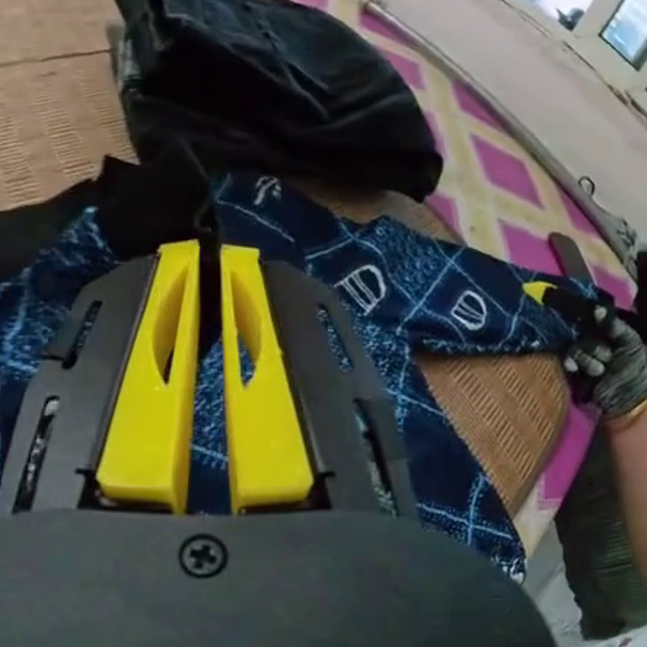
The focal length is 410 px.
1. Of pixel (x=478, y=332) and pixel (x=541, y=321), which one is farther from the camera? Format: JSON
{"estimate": "pixel (x=541, y=321)"}
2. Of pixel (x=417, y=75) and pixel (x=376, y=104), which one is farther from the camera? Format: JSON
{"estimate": "pixel (x=417, y=75)"}
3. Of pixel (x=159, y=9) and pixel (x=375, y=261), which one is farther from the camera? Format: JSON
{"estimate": "pixel (x=375, y=261)"}
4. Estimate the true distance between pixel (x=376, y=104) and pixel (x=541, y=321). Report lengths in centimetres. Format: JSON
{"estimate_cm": 42.6}
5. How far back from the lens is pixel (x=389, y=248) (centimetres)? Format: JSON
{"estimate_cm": 54.4}
